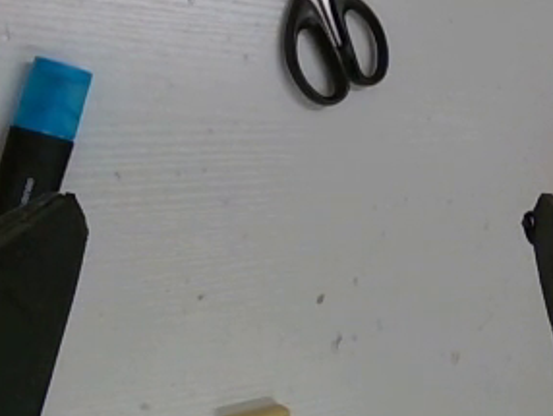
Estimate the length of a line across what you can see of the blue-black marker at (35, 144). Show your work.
Real size ≈ 2.6 cm
Edge pixels: (8, 137), (70, 154)
Apparent size = √((70 − 8)² + (154 − 137)²) = 64 px
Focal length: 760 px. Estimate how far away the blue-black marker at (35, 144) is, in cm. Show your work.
Distance from the camera = focal length × real size ÷ apparent size = 760 × 2.6 ÷ 64 = 30.9 cm
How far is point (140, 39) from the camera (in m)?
0.360
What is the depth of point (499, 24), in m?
0.494
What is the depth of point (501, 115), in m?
0.492
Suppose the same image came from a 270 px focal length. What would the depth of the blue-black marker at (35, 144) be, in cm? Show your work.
Distance from the camera = focal length × real size ÷ apparent size = 270 × 2.6 ÷ 64 = 11.0 cm
